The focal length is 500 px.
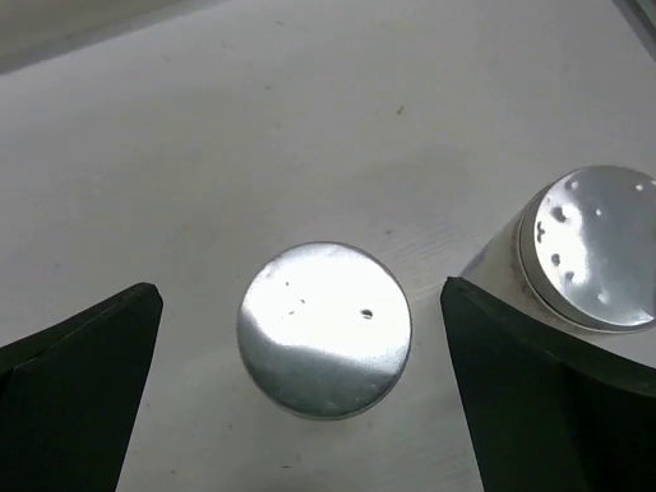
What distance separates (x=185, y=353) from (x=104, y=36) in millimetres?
252

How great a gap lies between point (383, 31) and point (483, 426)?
0.33 metres

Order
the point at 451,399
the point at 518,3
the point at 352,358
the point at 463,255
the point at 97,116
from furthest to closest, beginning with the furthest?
the point at 518,3, the point at 97,116, the point at 463,255, the point at 451,399, the point at 352,358

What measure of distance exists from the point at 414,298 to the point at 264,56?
0.21 m

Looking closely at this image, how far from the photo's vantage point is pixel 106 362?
0.364 feet

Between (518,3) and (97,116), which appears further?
(518,3)

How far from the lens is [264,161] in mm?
344

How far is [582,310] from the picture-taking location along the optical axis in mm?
162

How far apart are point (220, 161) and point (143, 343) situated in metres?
0.23

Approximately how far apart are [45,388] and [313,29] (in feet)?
1.14

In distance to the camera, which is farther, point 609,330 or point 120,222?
point 120,222

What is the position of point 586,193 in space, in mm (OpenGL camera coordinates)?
(89, 18, -173)

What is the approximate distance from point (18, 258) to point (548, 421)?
0.34 m

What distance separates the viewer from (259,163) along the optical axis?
1.126 ft

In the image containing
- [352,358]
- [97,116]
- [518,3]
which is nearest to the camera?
[352,358]

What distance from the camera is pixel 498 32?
14.63 inches

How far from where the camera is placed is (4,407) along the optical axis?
0.07 meters

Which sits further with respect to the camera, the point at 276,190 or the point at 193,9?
the point at 193,9

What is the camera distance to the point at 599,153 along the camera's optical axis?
0.34m

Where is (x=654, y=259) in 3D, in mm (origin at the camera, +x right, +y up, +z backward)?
(107, -4, -165)

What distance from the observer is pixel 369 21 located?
0.38 m

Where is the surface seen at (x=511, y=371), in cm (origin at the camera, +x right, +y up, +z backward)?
(3.6, -2.4, -9.9)

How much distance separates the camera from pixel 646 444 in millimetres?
59
